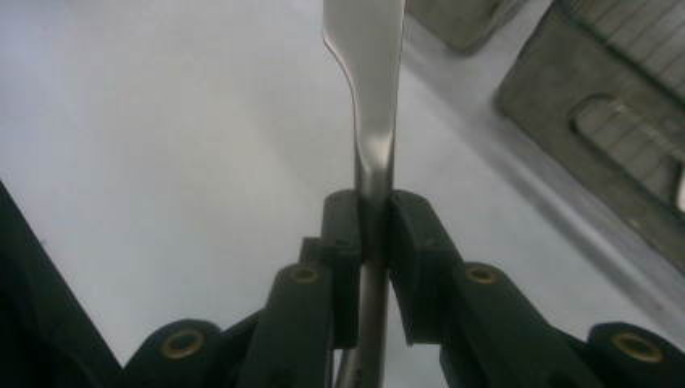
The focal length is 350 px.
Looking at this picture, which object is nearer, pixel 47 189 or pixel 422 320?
pixel 422 320

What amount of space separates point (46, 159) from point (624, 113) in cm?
29.7

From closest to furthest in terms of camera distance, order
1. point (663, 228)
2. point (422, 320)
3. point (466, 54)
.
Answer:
point (422, 320) → point (663, 228) → point (466, 54)

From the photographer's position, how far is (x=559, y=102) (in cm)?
14.5

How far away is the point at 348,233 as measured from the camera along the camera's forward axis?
7.6cm

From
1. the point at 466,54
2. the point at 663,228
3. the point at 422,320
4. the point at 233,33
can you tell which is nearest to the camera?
the point at 422,320

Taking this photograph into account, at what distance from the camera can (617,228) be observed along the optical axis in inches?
6.67

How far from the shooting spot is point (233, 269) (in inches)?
7.48

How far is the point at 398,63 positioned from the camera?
0.085 m

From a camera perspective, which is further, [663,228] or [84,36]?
[84,36]

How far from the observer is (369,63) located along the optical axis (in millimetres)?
85

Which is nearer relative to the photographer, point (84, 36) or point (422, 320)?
point (422, 320)

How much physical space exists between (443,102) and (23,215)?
10.07 inches

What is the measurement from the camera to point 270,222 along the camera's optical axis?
19.2cm

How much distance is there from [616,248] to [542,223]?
0.115ft

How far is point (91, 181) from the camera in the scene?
209mm

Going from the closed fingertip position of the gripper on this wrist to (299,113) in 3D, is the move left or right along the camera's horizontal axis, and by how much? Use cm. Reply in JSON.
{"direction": "left", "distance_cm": 3.3}

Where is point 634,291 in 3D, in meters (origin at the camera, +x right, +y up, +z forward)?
(0.138, -0.046, 0.164)

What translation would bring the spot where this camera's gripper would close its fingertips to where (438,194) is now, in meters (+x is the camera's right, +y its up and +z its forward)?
(0.041, 0.006, 0.071)

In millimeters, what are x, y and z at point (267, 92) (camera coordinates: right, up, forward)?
(-44, 59, 205)

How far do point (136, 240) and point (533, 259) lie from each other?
21.3cm

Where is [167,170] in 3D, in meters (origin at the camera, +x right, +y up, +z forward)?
(-0.102, 0.014, 0.204)

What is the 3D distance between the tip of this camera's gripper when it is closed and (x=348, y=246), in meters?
0.042

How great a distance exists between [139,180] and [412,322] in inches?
7.53

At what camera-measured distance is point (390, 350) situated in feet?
0.566

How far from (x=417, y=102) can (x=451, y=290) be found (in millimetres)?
146

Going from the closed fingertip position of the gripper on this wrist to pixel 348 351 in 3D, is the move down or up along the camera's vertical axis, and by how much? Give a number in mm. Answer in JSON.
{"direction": "down", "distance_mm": 34}
